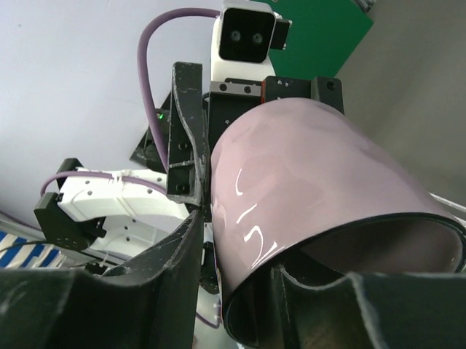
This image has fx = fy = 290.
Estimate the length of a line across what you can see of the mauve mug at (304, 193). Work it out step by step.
Physical size ≈ 7.6 cm
Edge pixels: (212, 205), (413, 179)
Size in pixels = √((413 − 212)² + (205 − 179)²) = 203 px
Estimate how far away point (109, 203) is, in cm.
37.7
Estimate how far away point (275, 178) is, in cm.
10.0
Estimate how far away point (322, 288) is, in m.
0.041
